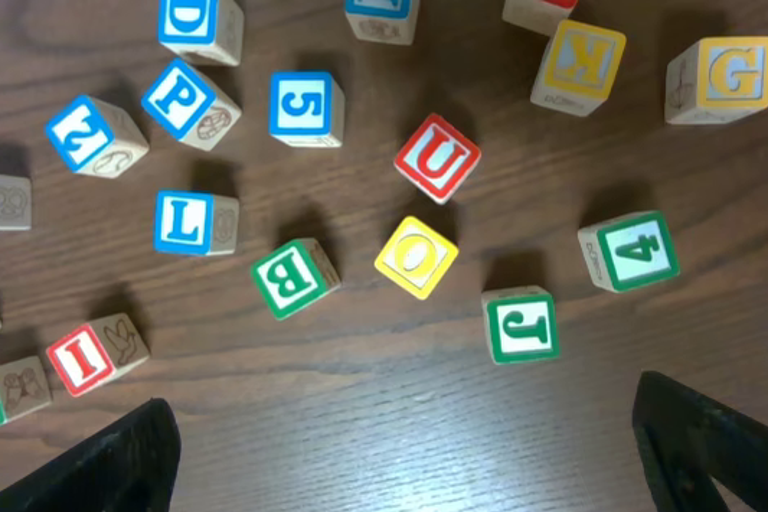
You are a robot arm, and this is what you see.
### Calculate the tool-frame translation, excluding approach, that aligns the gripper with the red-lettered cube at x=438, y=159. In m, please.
right: 0.022, up: 0.022

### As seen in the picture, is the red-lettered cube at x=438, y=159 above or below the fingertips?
above

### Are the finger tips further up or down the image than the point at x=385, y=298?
down

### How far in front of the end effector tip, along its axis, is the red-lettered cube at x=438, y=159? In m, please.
0.145

